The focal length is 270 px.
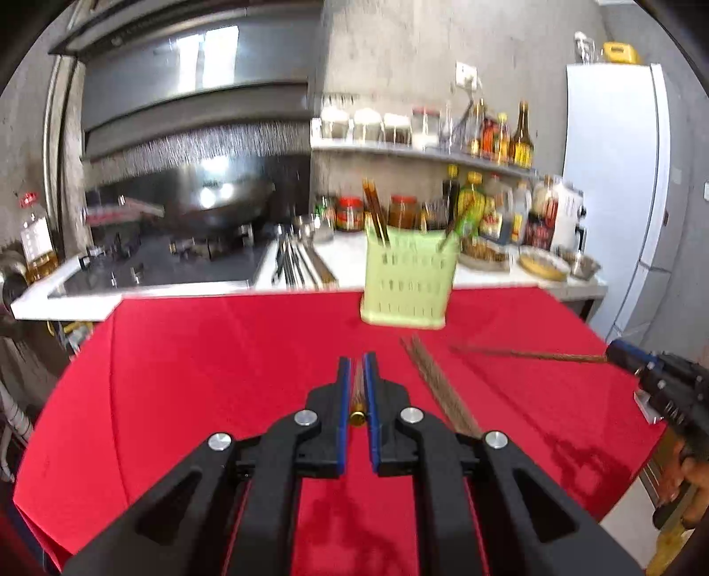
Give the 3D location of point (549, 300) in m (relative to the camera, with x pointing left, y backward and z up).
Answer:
(-0.470, -0.533, -0.004)

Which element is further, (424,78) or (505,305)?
(424,78)

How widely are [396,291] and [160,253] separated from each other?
2.217 feet

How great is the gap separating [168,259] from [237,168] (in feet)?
1.191

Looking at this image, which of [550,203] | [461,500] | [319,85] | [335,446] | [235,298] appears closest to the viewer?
[461,500]

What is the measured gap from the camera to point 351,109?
2.330 feet

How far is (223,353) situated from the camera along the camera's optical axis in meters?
0.345

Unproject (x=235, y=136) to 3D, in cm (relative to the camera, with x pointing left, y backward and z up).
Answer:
(37.3, -69.2, 51.1)

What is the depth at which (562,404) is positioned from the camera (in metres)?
0.275

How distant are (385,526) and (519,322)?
0.429 meters

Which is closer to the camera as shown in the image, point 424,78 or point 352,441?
point 352,441

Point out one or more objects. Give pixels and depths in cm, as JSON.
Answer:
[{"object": "red cloth", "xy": [199, 377], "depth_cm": 30.1}, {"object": "green utensil basket", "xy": [408, 283], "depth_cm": 40.2}]

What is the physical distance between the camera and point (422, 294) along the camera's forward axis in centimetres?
40.8

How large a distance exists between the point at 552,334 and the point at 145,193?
4.039 feet

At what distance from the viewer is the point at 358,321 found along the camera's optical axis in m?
0.436

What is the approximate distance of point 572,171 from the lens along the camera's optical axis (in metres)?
0.807

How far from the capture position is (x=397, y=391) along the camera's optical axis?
0.092 metres

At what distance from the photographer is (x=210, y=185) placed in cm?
75.3
